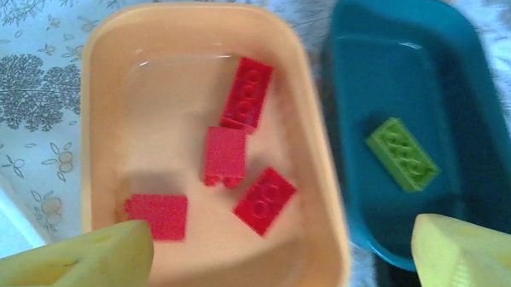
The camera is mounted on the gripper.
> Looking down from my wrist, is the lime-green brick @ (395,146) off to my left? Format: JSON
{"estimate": false}
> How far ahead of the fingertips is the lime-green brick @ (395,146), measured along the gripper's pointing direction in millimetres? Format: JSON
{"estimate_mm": 196}
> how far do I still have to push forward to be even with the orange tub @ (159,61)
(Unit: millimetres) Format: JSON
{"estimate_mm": 219}
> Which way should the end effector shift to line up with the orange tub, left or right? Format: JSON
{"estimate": "left"}
